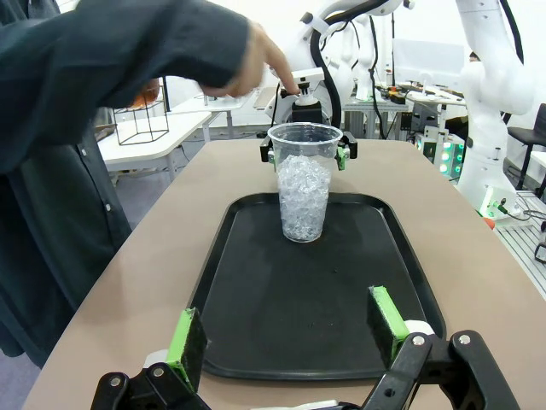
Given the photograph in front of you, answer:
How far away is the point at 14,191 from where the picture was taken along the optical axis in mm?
288

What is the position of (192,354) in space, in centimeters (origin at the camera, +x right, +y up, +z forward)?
(-3.4, -6.0, 11.6)

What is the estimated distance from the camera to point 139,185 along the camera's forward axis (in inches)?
113.67

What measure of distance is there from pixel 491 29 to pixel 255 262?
2.240ft

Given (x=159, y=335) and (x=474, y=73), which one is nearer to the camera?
(x=159, y=335)

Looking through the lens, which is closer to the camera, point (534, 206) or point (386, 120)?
point (534, 206)

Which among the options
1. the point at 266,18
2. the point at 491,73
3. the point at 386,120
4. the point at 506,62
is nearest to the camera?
the point at 506,62

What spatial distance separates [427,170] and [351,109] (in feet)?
5.247

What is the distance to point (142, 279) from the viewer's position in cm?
37.0

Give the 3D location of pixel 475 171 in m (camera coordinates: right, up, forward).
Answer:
(0.510, 0.098, 0.663)

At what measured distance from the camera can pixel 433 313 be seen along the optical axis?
28.6 centimetres

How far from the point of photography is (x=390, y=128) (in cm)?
240.0

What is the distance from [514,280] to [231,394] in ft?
1.236

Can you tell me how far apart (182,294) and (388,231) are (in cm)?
29.9

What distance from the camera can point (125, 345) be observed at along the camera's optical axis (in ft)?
0.917

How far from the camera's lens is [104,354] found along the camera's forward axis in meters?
0.266

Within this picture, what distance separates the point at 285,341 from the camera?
0.939 ft

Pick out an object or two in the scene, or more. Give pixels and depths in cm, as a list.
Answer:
- cup (304, 184): 37.1 cm
